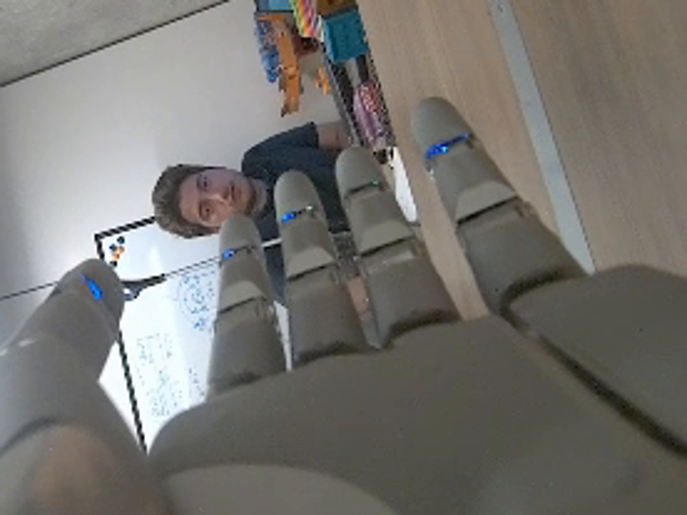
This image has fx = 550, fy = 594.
how far point 150,332 from point 250,3
(in m) Number only.
1.29
how far point 165,299 from point 130,110
(in m) Number only.
0.78
how far point 673,31 from point 120,113
(in m) Number only.
2.30
Please tell me the depth of point 250,3 as seen from the camera. (in m) Number only.
2.20
Which one is more in the foreground, point 421,197 or point 120,113?
point 421,197
Quick sanity check: point 150,332 more than 4 meters out from the camera?
no
For this image, determine the depth of point 130,110. (in m) Number only.
2.17
Estimate the distance between the camera and point 165,299. (in m) Number only.
1.99
